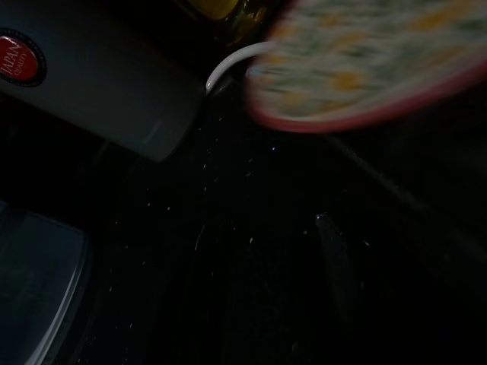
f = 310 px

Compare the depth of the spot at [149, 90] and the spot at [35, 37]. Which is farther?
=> The farther one is the spot at [149, 90].
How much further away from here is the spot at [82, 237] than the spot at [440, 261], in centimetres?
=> The spot at [82, 237] is farther by 28.9 cm.
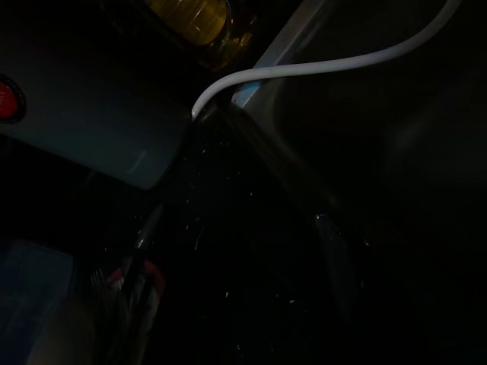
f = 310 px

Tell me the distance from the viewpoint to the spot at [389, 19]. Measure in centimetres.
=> Around 31.2 cm.
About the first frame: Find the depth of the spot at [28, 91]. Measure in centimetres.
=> That's 27.4 cm.
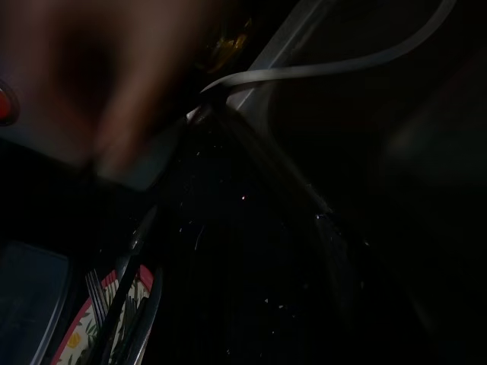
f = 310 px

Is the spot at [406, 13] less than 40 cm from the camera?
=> Yes
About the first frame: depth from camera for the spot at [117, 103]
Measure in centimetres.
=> I'd estimate 29.7 cm.
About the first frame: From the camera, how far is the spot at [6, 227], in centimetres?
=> Its depth is about 37.5 cm.
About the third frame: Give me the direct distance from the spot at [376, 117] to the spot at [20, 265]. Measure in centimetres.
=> Best guess: 46.7 cm.
